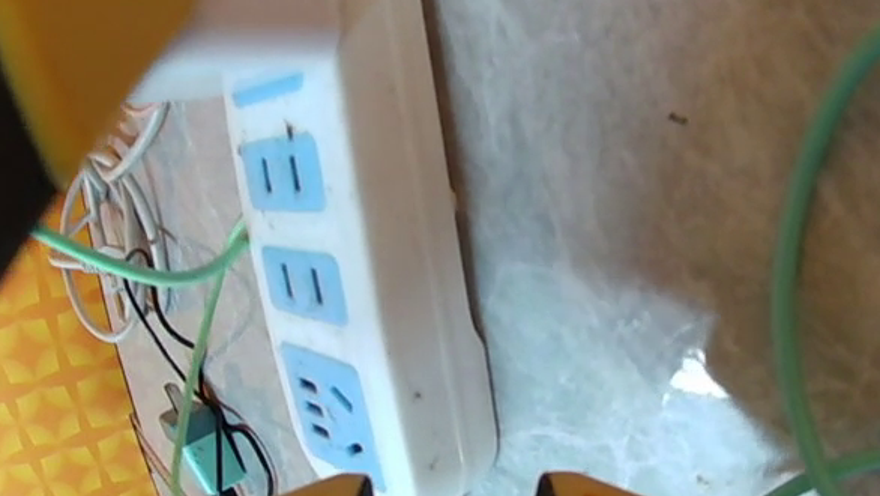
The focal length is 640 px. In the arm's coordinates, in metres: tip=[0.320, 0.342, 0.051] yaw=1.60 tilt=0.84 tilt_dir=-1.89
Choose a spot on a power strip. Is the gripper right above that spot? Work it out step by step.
Power strip: at (388, 272)
Going straight down, the gripper lands at: (606, 381)
Offset right in the image ≈ -0.038 m
Offset up in the image ≈ 0.018 m
Image right, in the arm's axes = (cos(yaw), sin(yaw)) = (cos(1.60), sin(1.60)) = (-0.029, 1.000)
Image up, in the arm's axes = (-sin(yaw), cos(yaw)) = (-1.000, -0.029)
Move = offset right × image right + offset up × image up = -0.038 × (-0.029, 1.000) + 0.018 × (-1.000, -0.029) = (-0.017, -0.039) m
Target = tip + move = (0.320, 0.342) + (-0.017, -0.039) = (0.303, 0.303) m
Distance to move = √((-0.017)² + (-0.039)²) = 0.043 m
Lined up (within 0.02 m)? 0.043 ≥ 0.02, so no
